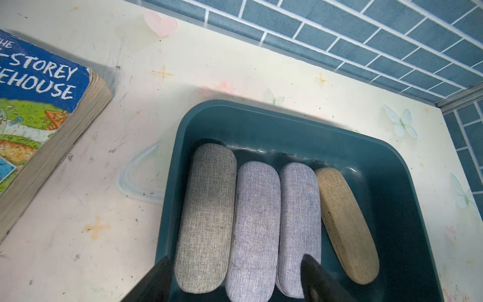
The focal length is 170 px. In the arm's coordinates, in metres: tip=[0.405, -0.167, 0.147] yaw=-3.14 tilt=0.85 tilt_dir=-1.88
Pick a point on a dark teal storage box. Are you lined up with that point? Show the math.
Dark teal storage box: pixel (275, 139)
Where the gripper would land, going straight down: (207, 240)
Gap right in the image ≈ 0.097 m
Gap up in the image ≈ 0.128 m
Image right, in the arm's axes = (cos(yaw), sin(yaw)) = (cos(-3.14), sin(-3.14)) = (-1.000, -0.002)
Image up, in the arm's axes = (-sin(yaw), cos(yaw)) = (0.002, -1.000)
Move = gap right × image right + gap up × image up = 0.097 × (-1.000, -0.002) + 0.128 × (0.002, -1.000) = (-0.097, -0.128) m
New position = tip + move = (0.405, -0.167) + (-0.097, -0.128) = (0.308, -0.295) m
Distance to move = √((-0.097)² + (-0.128)²) = 0.161 m
Lined up (within 0.02 m)? 0.161 ≥ 0.02, so no
